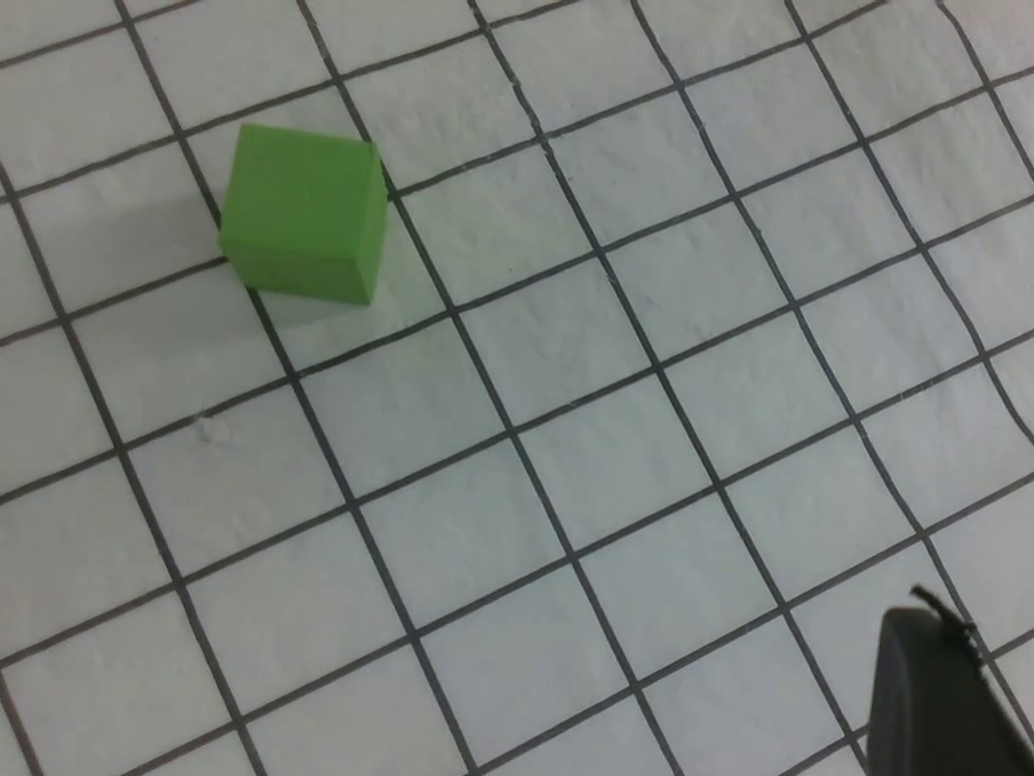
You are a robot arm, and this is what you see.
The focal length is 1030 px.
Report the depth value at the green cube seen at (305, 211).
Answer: 26.6 centimeters.
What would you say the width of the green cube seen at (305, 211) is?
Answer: 4.3 centimeters.
